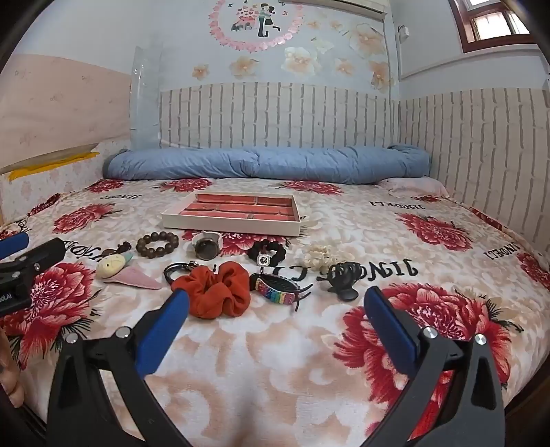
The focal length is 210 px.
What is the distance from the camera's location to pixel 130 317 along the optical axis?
20.4 centimetres

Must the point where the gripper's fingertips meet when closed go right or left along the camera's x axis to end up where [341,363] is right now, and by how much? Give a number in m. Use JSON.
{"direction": "right", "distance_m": 0.064}

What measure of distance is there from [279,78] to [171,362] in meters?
1.579

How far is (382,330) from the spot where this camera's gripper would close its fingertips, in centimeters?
7.0

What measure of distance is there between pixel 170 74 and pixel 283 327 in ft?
5.789

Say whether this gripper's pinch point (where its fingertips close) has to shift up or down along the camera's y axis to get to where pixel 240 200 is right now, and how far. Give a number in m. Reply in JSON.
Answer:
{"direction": "up", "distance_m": 0.119}

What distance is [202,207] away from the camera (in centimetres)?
62.1

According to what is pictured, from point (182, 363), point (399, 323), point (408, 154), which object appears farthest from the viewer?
point (408, 154)

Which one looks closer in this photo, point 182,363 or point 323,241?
point 182,363

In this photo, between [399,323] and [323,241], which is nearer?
[399,323]

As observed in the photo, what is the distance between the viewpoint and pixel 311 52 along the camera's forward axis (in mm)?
1133

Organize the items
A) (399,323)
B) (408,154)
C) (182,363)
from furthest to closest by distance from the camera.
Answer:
1. (408,154)
2. (182,363)
3. (399,323)

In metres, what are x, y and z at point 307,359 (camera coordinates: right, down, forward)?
(0.032, 0.134, 0.180)

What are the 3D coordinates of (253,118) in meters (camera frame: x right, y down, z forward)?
(-0.156, -0.747, 1.334)

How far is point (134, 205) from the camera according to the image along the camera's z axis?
0.621 meters

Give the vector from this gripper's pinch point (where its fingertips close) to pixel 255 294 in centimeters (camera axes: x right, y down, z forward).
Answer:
(-2.9, 5.8, 15.0)

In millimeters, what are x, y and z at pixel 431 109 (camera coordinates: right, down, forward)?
(972, -724, 902)

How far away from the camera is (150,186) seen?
88.5 centimetres

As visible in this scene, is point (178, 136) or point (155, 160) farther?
point (178, 136)

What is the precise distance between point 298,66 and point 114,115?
133.9 cm

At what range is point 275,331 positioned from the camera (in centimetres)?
21.8

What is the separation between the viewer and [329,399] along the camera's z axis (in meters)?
0.134

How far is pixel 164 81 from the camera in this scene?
1171 mm

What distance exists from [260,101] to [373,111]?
84.0cm

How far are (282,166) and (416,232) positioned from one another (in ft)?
2.367

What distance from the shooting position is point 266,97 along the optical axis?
1.277m

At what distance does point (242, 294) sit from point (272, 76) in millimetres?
1488
